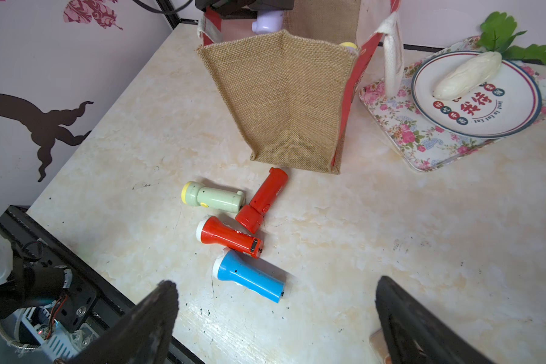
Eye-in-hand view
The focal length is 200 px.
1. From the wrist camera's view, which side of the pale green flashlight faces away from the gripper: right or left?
Left.
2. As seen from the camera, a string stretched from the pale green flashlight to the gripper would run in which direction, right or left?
Right.
